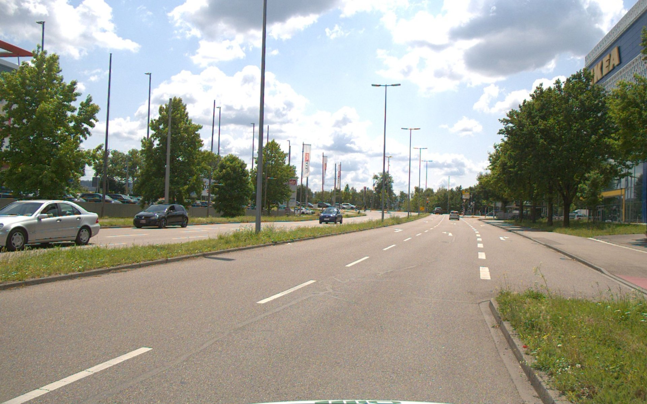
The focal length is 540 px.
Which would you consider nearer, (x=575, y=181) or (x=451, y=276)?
(x=451, y=276)

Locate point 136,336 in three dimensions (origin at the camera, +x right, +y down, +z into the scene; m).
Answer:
(-2.13, 1.45, 6.03)

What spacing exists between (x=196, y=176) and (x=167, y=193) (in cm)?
341

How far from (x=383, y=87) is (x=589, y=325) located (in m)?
44.1

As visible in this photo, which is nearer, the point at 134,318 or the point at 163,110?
the point at 134,318

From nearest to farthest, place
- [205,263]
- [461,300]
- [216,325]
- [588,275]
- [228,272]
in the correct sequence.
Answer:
[216,325]
[461,300]
[228,272]
[205,263]
[588,275]

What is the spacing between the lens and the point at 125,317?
22.7ft

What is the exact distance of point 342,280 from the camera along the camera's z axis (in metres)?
11.6

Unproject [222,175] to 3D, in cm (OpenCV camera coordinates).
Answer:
(-1202, -245, 6132)

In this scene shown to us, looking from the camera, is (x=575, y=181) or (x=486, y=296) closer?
(x=486, y=296)

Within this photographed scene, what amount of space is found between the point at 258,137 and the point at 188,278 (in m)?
10.2

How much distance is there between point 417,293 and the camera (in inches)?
406

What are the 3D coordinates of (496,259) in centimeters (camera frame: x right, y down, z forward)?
(567, 195, 1841)

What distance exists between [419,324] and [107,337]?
3946mm

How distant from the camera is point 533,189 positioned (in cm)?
6605

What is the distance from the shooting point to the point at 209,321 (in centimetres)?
688

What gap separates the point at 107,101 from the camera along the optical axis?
1534 inches

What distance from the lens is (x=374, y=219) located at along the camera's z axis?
43.6 meters

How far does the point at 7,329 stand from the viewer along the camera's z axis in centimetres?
593

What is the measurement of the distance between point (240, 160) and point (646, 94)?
42.8m

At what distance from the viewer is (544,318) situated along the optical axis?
6.67m

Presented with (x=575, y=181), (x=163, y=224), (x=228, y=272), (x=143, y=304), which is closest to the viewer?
(x=143, y=304)

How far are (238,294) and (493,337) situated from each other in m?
4.25
